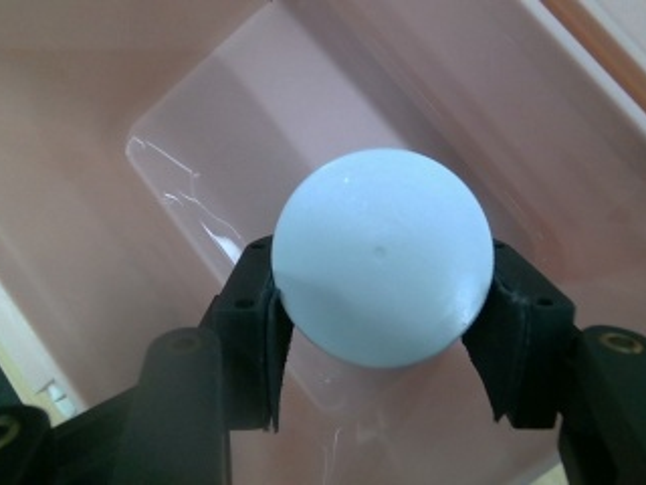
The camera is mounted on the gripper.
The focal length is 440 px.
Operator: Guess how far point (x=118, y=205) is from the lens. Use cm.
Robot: 21.8
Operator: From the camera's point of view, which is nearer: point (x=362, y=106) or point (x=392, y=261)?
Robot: point (x=392, y=261)
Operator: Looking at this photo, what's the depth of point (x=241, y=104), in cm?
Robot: 24.2
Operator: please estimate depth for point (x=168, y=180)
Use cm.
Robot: 25.0
